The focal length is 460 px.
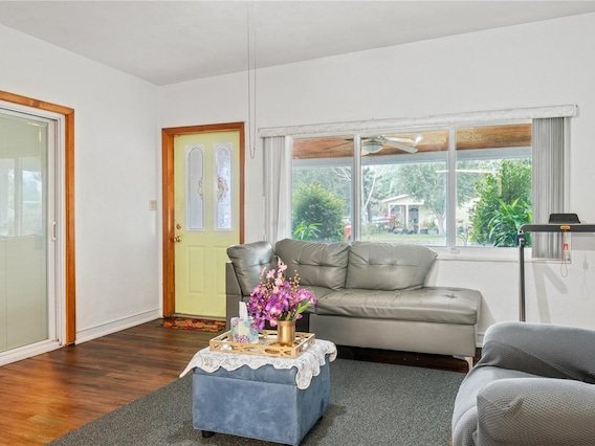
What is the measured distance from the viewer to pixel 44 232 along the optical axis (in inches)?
164

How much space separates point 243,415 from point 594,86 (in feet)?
11.6

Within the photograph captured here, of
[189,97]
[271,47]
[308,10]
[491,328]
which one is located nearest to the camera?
[491,328]

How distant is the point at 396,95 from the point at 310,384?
9.50 feet

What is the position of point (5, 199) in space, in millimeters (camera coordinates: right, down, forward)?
(-2336, -189, 3790)

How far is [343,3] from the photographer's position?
11.1ft

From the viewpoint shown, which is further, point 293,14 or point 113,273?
point 113,273

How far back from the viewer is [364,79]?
439cm

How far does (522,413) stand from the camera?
130cm

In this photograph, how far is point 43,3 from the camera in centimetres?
337

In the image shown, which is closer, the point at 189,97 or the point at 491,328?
the point at 491,328

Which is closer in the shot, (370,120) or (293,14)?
(293,14)

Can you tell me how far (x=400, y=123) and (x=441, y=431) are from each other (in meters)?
2.72

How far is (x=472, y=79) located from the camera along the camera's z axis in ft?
13.1

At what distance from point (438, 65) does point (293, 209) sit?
6.40 feet

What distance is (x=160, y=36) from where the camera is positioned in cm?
398

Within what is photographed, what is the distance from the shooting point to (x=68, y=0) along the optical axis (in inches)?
131

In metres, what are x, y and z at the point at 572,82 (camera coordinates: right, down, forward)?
(2.20, -1.13, 3.66)

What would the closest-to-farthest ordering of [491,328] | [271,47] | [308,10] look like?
[491,328], [308,10], [271,47]

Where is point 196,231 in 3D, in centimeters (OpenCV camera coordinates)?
(-115, 10, 534)

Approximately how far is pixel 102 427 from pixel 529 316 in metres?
3.25

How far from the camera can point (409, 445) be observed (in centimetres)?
226

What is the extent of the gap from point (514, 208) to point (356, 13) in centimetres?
208
